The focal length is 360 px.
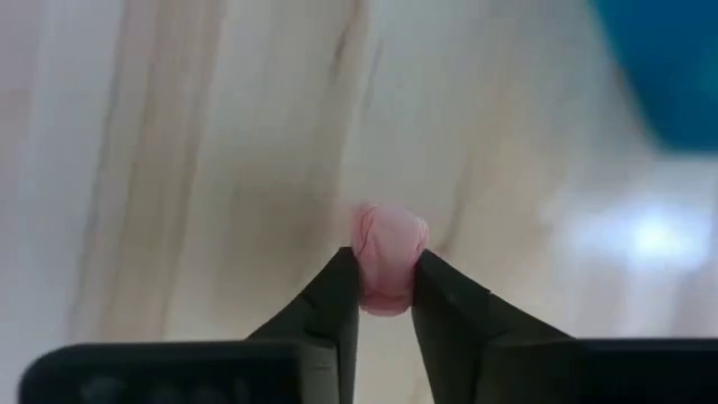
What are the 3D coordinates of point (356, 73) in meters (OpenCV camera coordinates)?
(0.000, -0.042, 0.120)

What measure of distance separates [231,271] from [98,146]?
51mm

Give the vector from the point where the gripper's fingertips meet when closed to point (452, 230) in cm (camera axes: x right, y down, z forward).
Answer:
(2.4, -0.8, 2.2)

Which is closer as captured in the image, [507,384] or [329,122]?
[507,384]

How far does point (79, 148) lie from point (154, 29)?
40 mm

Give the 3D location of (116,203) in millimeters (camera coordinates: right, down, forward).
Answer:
(-68, 1, 104)

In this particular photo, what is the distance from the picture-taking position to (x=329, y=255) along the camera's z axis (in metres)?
0.120

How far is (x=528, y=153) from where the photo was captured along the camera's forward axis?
0.453 ft

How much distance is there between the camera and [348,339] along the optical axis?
0.245 feet

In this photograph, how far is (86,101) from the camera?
0.101m

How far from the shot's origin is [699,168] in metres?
0.161

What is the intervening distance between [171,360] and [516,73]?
0.465 feet

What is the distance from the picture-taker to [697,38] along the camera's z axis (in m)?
0.127

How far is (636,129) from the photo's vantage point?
0.496ft

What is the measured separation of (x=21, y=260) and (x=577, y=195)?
0.609ft

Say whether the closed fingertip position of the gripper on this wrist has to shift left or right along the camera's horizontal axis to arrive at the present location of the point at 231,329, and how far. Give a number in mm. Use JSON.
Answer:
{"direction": "left", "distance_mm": 49}

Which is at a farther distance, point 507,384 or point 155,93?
point 155,93

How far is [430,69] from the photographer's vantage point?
0.126m

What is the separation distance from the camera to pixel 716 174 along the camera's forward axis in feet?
0.537

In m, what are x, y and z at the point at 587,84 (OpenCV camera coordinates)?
(0.092, -0.046, 0.144)

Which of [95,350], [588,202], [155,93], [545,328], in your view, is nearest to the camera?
[95,350]

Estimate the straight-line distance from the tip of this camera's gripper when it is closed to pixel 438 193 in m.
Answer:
0.035

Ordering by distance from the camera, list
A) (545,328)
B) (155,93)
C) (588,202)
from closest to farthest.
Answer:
(545,328), (155,93), (588,202)

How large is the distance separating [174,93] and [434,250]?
0.319 ft

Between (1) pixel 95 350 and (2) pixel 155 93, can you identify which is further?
(2) pixel 155 93

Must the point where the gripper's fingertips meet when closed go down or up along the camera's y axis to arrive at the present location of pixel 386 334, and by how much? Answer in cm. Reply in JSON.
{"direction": "down", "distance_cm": 2.8}

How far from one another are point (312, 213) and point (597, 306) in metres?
0.125
